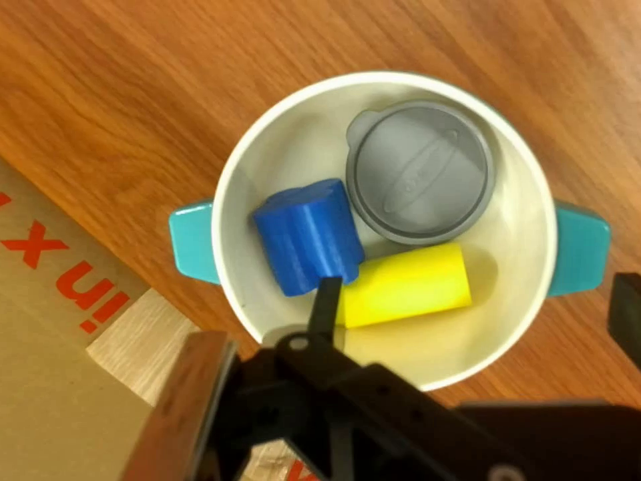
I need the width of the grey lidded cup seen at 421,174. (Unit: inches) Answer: Somewhere near 2.6 in.
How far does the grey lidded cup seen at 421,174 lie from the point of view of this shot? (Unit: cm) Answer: That's 21.9 cm.
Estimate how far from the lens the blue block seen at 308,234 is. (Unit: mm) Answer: The blue block seen at 308,234 sits about 200 mm away.
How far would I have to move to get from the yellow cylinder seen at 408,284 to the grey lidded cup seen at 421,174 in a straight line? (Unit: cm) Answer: My estimate is 4.9 cm.
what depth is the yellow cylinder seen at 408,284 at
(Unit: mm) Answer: 212 mm or so.
